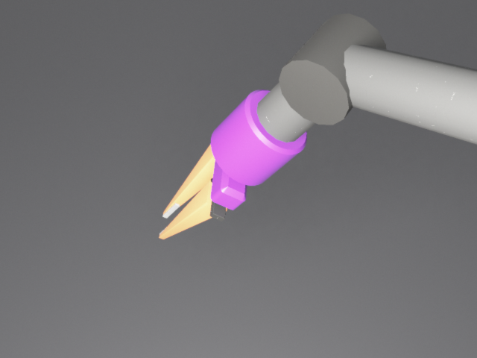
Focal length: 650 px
Depth estimate for the spot at (402,95), please. Roughly is fine. Reply in plain English.
The depth of the spot at (402,95) is 0.4 meters.
Which is the more faraway one, the spot at (418,97) or the spot at (310,30)? Reply in plain English.
Between the spot at (418,97) and the spot at (310,30), the more distant from the lens is the spot at (310,30).
distance from camera to the spot at (452,146)? Roughly is fine. Reply in plain English.
Along the camera's viewing axis, the spot at (452,146) is 1.1 meters out.
What's the spatial distance between the spot at (94,66) and the spot at (402,95)? Roughly is fine. Reply in plain English.
The distance from the spot at (94,66) to the spot at (402,95) is 0.9 meters.
How far into the scene is the spot at (369,14), counting from the camera? Roughly is fine. Reply in plain English.
Measured from the camera, the spot at (369,14) is 1.3 meters away.
Need depth of the spot at (224,45) from the camera. Roughly is fine. Reply in plain English.
The spot at (224,45) appears at a camera distance of 1.3 meters.
